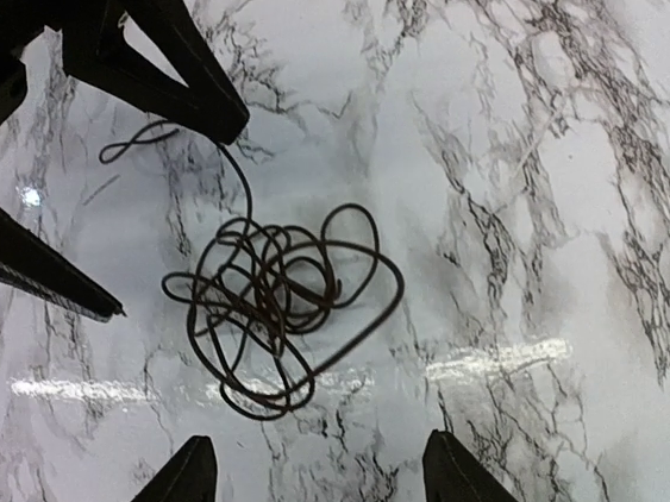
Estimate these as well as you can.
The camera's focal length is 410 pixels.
Pixel column 490, row 258 lies at roughly 16.0 centimeters from the camera.
Pixel column 640, row 45 lies at roughly 17.3 centimeters from the camera.
Pixel column 612, row 29 lies at roughly 17.8 centimeters from the camera.
Pixel column 557, row 299 lies at roughly 15.2 centimeters from the camera.
Pixel column 515, row 424 lies at roughly 14.2 centimeters from the camera.
Pixel column 336, row 256 lies at roughly 17.0 centimeters from the camera.
Pixel column 412, row 306 sits 16.0 centimeters from the camera.
